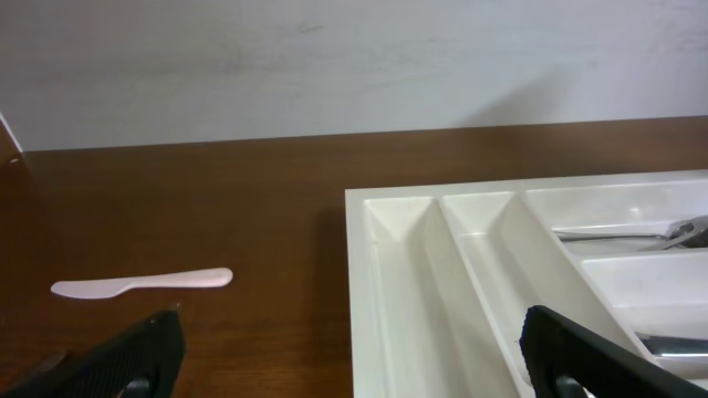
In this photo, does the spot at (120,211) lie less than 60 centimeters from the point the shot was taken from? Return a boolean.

True

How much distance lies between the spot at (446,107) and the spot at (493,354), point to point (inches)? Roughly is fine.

17

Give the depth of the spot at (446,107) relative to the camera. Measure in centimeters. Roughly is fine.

60

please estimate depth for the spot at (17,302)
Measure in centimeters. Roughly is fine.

33

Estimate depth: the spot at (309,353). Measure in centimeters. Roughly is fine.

28

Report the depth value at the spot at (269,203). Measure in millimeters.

447

